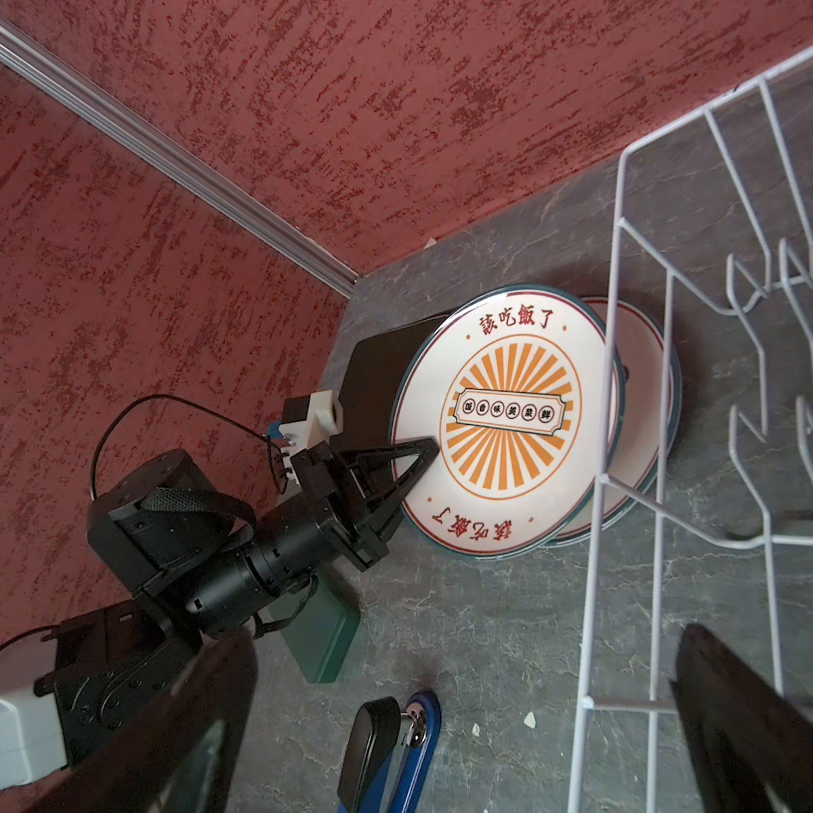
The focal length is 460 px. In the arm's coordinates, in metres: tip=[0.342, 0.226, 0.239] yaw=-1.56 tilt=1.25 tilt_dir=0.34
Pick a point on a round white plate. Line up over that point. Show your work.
Round white plate: at (499, 391)
Spot straight below the gripper: (770, 712)
Error right in the image ≈ -0.106 m
Error up in the image ≈ 0.211 m
Image right, in the arm's axes = (cos(yaw), sin(yaw)) = (cos(-1.56), sin(-1.56)) = (0.011, -1.000)
Image up, in the arm's axes = (-sin(yaw), cos(yaw)) = (1.000, 0.011)
Move = error right × image right + error up × image up = -0.106 × (0.011, -1.000) + 0.211 × (1.000, 0.011) = (0.210, 0.108) m
Target = tip + move = (0.342, 0.226) + (0.210, 0.108) = (0.552, 0.334) m
Distance to move = √(0.210² + 0.108²) = 0.236 m
Lined up already (within 0.02 m)? 0.236 ≥ 0.02, so no
